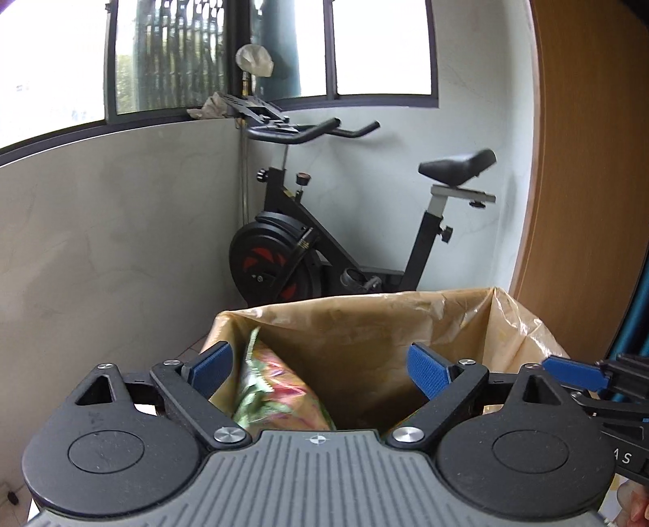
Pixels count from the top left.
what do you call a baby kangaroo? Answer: a joey
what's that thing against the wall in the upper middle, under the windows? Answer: an exercise bike
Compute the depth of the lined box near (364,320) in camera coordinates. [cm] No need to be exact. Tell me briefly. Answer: Approximately 28 cm.
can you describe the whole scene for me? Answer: a dark gripper with blue pads is in front of an open container lined with a shiny brown plastic bag, with a colourful packet inside. behind it, a black exercise bike stands in the corner by pale walls and dark-framed windows. there's a brown wooden panel on the right.
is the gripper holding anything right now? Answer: no, it looks empty
